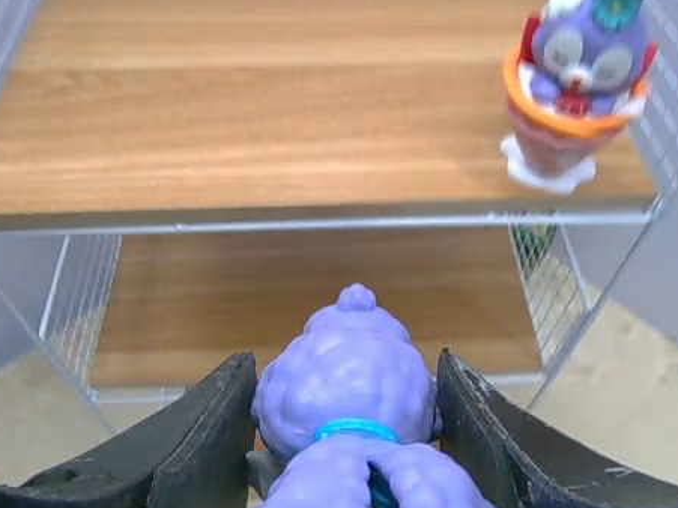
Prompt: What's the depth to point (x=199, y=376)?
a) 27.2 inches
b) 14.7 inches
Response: b

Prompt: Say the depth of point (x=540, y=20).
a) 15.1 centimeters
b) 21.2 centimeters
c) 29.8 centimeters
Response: b

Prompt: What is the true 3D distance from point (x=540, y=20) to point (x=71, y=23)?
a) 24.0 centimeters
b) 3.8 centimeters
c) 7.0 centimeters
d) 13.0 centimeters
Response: a

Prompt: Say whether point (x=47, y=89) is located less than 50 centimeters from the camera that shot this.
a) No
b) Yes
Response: b

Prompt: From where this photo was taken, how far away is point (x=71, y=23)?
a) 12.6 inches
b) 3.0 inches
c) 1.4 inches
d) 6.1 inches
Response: a

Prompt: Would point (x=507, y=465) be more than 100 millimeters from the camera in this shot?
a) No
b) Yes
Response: a

